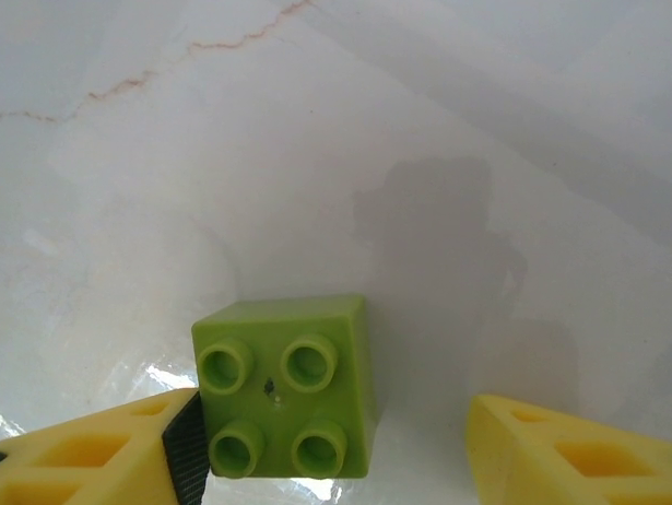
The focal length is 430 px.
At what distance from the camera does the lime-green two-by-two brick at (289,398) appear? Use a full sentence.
From the viewpoint of this photo, the lime-green two-by-two brick at (289,398) is 3.1 in away.

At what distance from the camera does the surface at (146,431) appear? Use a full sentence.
From the viewpoint of this photo, the surface at (146,431) is 2.8 in away.

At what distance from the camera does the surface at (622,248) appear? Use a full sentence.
From the viewpoint of this photo, the surface at (622,248) is 3.4 in away.

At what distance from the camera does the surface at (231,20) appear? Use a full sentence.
From the viewpoint of this photo, the surface at (231,20) is 3.7 in away.

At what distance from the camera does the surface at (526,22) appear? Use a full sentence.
From the viewpoint of this photo, the surface at (526,22) is 3.3 in away.

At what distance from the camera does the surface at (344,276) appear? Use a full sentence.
From the viewpoint of this photo, the surface at (344,276) is 3.8 in away.

